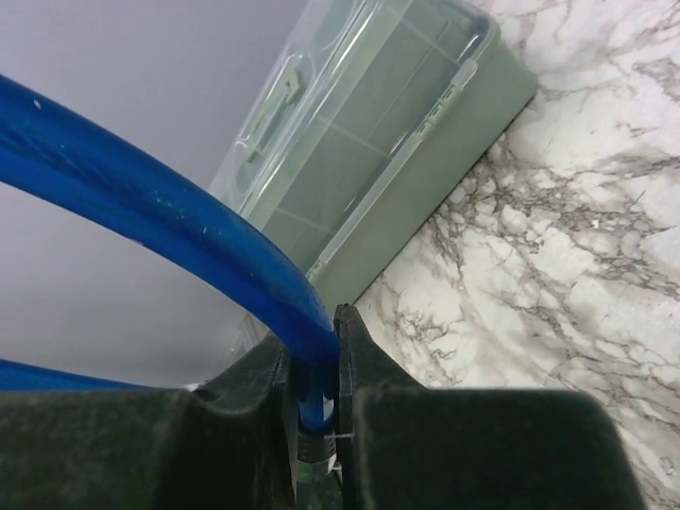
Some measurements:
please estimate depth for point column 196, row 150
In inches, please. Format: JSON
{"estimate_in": 27.8}

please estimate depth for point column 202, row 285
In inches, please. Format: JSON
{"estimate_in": 32.9}

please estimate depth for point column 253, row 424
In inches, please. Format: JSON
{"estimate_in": 2.1}

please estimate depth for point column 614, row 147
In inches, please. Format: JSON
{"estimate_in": 14.6}

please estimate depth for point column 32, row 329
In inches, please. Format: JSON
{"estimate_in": 29.3}

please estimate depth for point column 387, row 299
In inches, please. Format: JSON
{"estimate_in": 22.1}

